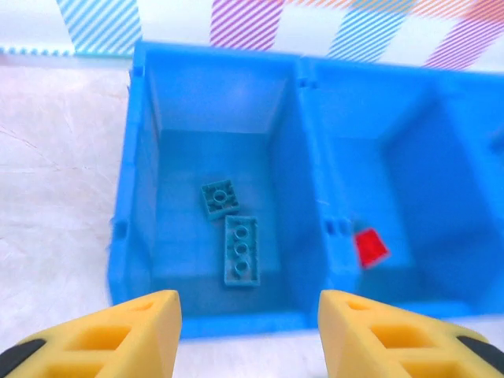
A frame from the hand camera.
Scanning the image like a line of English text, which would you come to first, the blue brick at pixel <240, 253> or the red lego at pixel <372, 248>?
the blue brick
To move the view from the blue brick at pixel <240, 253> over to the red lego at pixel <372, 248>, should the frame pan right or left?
right
